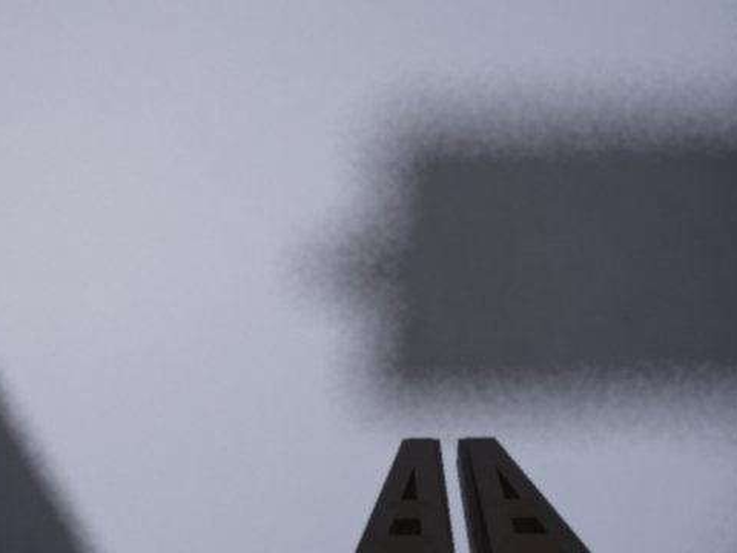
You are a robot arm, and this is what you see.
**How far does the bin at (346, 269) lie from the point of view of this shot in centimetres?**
15.4

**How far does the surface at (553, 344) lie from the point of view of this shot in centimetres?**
16.0

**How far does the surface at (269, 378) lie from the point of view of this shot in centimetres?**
15.9

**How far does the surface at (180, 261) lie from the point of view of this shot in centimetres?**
15.2

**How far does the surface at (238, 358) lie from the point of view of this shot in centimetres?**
15.8

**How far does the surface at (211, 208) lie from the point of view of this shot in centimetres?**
15.0

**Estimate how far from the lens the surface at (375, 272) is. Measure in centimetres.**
15.4

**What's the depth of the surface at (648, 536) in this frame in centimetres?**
17.3

